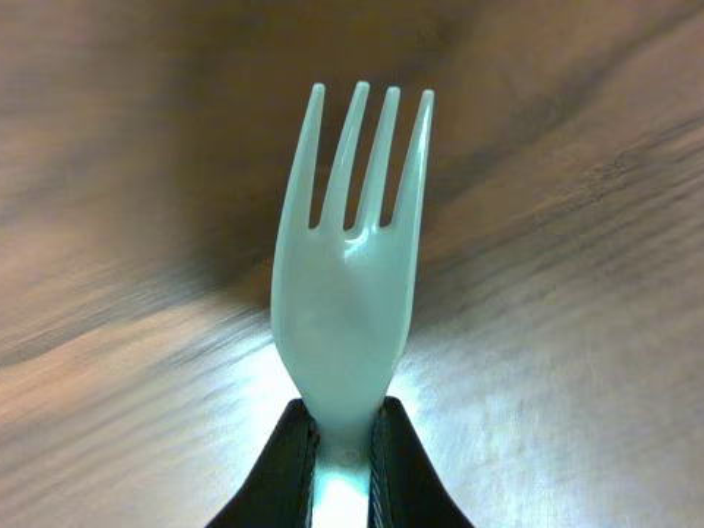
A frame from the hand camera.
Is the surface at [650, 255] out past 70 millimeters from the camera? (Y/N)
Y

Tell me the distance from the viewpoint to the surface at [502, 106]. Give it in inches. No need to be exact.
4

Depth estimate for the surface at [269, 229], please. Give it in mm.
103

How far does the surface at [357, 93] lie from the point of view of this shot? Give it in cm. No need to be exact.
9

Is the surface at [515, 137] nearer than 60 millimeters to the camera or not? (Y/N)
N

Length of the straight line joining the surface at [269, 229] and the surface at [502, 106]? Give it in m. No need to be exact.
0.05

